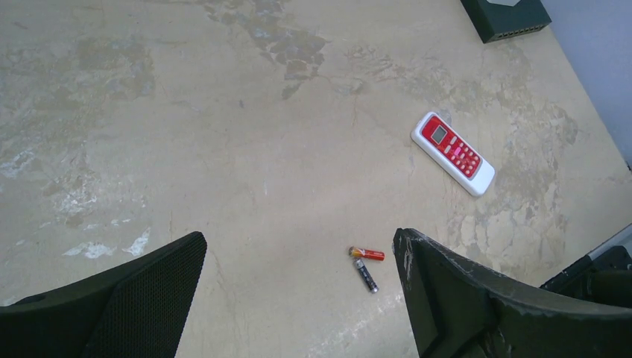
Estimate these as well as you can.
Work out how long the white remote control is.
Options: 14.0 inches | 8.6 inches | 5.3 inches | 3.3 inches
5.3 inches
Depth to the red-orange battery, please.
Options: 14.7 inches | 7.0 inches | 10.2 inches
14.7 inches
